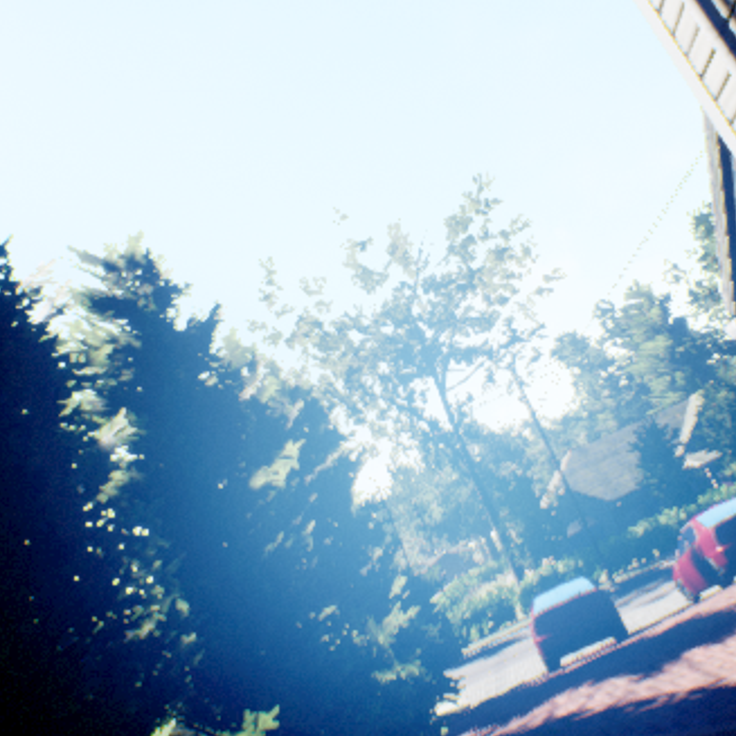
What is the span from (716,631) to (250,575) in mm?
7163

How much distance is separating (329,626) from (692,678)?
5745mm

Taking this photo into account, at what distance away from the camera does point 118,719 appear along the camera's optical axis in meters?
6.25

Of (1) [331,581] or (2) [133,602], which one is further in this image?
(1) [331,581]

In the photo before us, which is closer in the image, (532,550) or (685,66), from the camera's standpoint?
(685,66)

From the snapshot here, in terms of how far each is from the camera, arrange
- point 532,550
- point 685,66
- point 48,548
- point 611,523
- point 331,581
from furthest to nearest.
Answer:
point 611,523 → point 532,550 → point 331,581 → point 48,548 → point 685,66

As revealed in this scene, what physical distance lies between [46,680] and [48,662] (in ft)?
2.29

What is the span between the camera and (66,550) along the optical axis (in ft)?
21.8

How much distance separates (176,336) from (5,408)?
622 cm

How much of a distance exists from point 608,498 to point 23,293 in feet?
150

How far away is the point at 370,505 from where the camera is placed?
23.5 m

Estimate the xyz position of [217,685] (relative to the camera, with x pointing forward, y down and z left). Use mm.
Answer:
(11077, 4609, 2148)

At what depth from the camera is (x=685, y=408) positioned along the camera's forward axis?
5229 centimetres

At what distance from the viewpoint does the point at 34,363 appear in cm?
758

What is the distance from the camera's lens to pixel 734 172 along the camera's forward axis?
4183mm

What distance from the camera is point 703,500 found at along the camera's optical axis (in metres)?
37.3

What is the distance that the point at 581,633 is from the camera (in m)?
14.9

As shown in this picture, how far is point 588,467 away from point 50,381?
48707 mm

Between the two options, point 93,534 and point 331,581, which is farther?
point 331,581

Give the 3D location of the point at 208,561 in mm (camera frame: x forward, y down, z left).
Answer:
(12349, 3149, 2568)

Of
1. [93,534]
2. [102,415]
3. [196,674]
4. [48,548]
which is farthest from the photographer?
[102,415]

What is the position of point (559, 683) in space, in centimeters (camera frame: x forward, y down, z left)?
(1276, 552, -341)

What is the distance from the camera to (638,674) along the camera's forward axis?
10.2m
